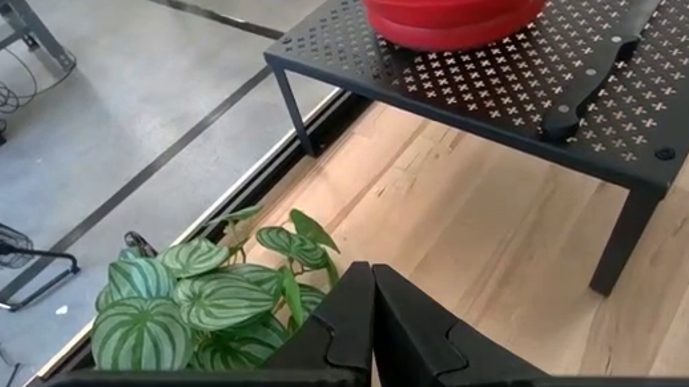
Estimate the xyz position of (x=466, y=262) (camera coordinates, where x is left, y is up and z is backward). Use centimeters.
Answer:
(-10.5, -6.0, -37.4)

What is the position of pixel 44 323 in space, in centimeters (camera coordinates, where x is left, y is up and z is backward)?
(106.6, -46.2, -145.7)

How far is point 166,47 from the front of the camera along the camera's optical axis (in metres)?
2.602

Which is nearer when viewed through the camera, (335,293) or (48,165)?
(335,293)

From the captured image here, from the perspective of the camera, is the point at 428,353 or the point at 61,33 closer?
the point at 428,353

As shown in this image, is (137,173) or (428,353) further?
(137,173)

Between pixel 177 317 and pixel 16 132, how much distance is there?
2.740 metres

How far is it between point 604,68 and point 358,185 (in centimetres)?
23.8

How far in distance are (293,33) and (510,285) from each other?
0.955 ft

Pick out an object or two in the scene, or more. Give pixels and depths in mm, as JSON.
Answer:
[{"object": "black-handled knife", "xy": [596, 81], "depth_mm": 274}]

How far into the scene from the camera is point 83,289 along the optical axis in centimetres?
152.6

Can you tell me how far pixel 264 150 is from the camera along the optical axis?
1.816 m

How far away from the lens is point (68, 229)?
174.9 cm

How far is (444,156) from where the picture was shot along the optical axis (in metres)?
0.453

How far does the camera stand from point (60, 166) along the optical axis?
80.42 inches

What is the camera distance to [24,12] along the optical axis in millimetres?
2492

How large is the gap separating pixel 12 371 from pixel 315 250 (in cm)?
159.6

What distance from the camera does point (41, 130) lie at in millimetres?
2277
